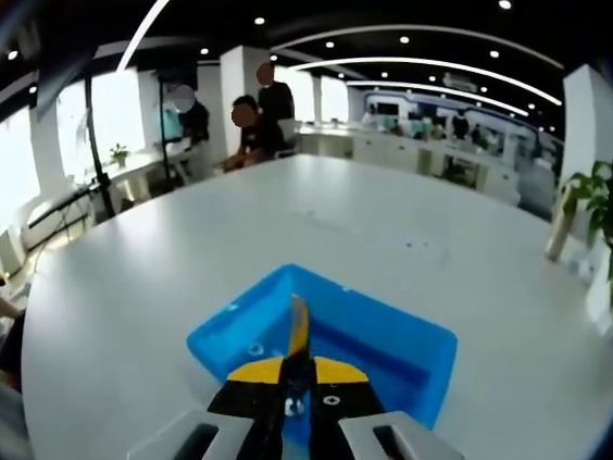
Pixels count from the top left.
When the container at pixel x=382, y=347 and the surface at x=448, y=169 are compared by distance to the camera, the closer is the container at pixel x=382, y=347.
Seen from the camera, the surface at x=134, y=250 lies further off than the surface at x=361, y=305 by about 0.160 metres.
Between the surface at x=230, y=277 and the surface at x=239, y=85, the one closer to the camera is the surface at x=230, y=277.
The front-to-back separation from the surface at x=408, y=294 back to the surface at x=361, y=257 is 0.070 metres.
